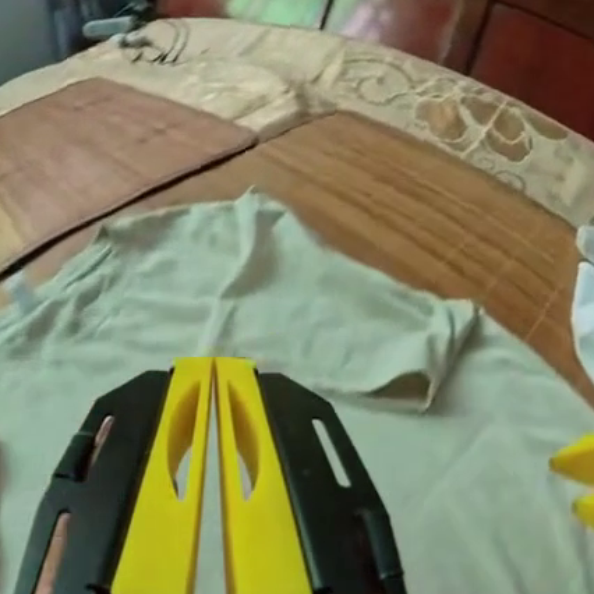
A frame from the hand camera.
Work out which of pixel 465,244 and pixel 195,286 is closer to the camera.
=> pixel 195,286
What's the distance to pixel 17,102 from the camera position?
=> 84.5 cm
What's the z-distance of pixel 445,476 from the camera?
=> 28.0 cm
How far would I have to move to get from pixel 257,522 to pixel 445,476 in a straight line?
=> 26.3 cm
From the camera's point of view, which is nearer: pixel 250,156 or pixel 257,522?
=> pixel 257,522
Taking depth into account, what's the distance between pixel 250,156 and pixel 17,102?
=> 79.2 cm
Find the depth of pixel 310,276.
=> 40.4 cm
